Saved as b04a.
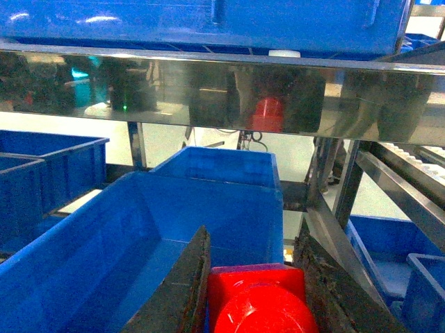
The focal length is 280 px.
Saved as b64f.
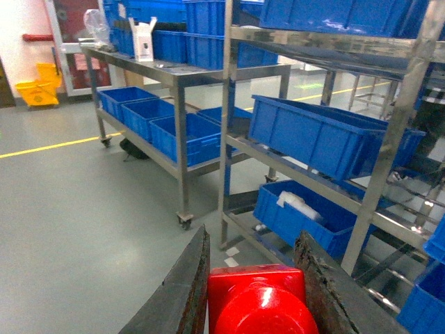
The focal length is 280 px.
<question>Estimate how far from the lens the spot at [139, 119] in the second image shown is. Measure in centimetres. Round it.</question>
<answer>I'd say 183 cm.</answer>
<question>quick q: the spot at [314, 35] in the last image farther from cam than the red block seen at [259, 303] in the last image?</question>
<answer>Yes</answer>
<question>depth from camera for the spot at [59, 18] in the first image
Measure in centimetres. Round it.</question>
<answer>It's 22 cm away.</answer>
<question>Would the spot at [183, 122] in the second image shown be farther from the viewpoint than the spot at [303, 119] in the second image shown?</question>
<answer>Yes</answer>
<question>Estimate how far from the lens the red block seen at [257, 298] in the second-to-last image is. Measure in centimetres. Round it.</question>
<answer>About 7 cm.</answer>
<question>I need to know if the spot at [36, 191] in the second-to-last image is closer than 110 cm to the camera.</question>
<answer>Yes</answer>
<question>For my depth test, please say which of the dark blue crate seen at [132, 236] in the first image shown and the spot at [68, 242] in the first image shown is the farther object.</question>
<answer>the dark blue crate seen at [132, 236] in the first image shown</answer>
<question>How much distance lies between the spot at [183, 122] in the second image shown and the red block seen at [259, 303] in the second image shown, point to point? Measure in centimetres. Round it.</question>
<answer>roughly 134 cm</answer>
